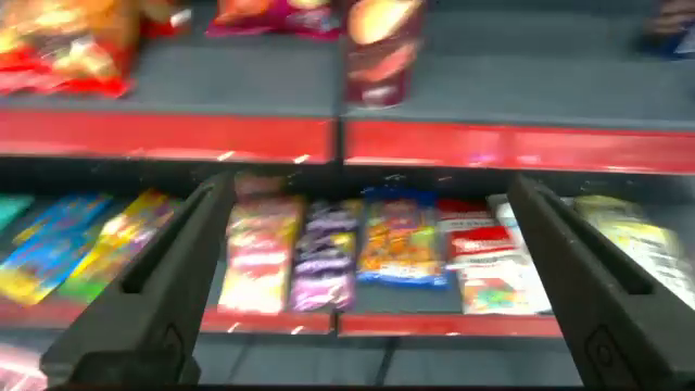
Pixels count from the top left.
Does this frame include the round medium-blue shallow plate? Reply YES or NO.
NO.
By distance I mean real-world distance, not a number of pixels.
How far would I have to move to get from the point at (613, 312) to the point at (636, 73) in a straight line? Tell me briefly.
Roughly 46.1 cm in a straight line.
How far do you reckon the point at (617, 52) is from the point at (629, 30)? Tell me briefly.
That's roughly 8.9 cm.
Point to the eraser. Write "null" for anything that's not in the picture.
null
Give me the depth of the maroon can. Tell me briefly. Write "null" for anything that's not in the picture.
Approximately 29.6 cm.
